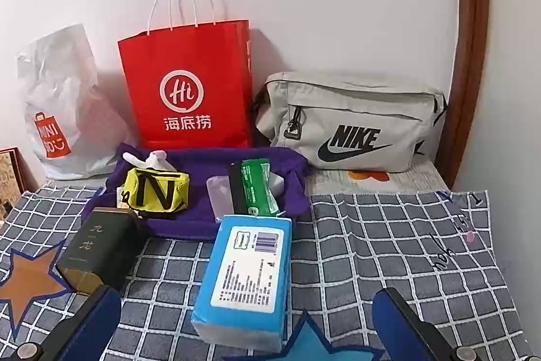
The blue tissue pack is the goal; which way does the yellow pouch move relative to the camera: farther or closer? Closer
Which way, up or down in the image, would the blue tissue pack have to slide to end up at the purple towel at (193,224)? Up
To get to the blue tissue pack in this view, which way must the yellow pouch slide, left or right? Right
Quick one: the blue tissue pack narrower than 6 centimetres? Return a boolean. False
